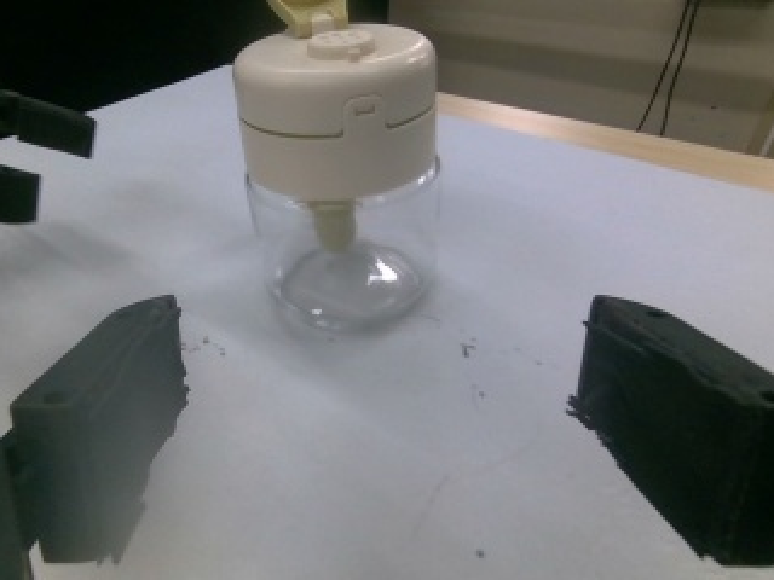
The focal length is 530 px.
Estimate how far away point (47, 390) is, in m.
0.067
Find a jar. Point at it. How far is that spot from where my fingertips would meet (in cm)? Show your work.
Where the fingertips would meet: at (374, 320), depth: about 11.2 cm
Jar: at (342, 182), depth: about 19.3 cm
Ahead = object depth - fingertip depth = 19.3 - 11.2 = 8.1 cm
Right of the fingertips: about -0.5 cm
Down from the fingertips: about -4.6 cm
Distance = sqrt(ahead^2 + right^2 + down^2) = sqrt(8.1^2 + (-0.5)^2 + (-4.6)^2) = 9.3 cm
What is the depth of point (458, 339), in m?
0.232
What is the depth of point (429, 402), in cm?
20.6
